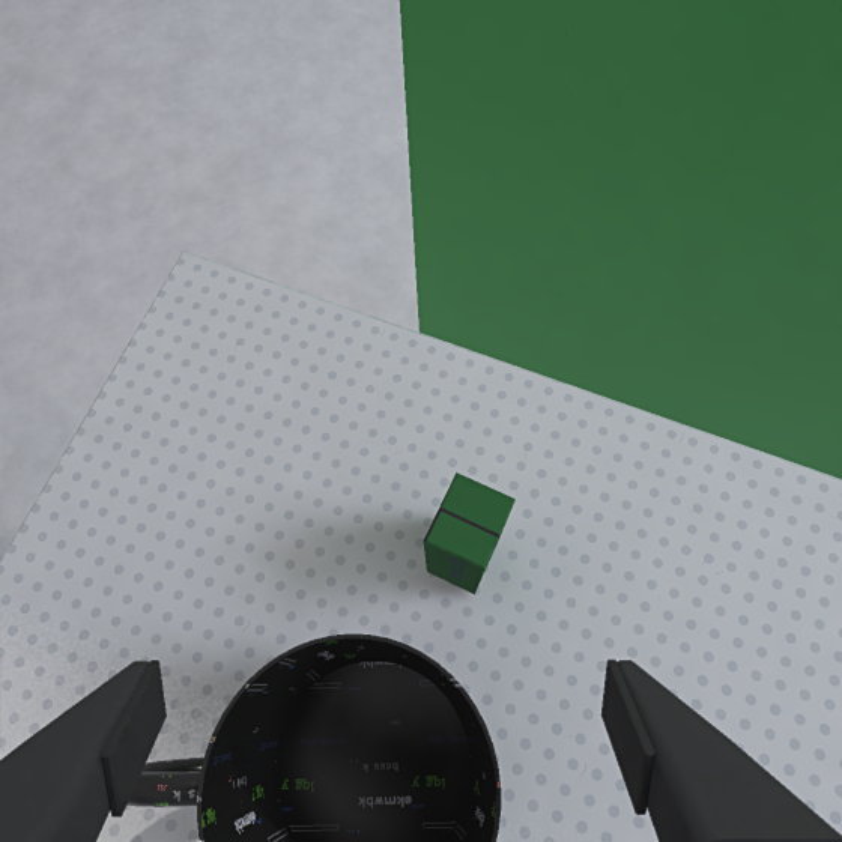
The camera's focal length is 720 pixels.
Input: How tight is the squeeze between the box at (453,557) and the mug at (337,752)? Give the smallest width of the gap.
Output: 1.3 in.
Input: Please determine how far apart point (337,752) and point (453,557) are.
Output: 4.0 in.
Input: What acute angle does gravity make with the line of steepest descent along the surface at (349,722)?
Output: 90°.
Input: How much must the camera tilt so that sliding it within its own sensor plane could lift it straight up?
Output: 70°.
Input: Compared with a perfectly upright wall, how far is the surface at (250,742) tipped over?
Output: 4°.
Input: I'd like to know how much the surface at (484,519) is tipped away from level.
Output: 0°.
